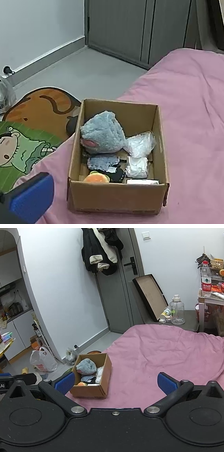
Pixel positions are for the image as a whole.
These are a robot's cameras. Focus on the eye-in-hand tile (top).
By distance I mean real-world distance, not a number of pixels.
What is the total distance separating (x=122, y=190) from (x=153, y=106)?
198 mm

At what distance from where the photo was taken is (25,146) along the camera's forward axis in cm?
121.5

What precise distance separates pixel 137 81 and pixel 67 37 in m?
1.13

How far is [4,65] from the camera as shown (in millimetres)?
1483

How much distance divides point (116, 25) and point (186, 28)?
46.5 cm

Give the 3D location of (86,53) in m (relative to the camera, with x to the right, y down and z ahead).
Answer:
(-0.167, -0.376, 1.890)

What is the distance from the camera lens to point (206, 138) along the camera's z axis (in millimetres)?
618

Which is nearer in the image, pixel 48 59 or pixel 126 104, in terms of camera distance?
pixel 126 104

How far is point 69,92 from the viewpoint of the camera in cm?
155.3

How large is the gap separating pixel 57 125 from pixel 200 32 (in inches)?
29.16

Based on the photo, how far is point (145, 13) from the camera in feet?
5.17

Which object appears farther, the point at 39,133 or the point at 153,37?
the point at 153,37

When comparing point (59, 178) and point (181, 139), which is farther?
point (181, 139)

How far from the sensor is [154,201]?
0.45 m

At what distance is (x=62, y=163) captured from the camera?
1.815 feet

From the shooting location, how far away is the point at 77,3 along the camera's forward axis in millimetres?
1739

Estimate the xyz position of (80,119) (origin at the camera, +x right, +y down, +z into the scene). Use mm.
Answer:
(-57, 14, 529)
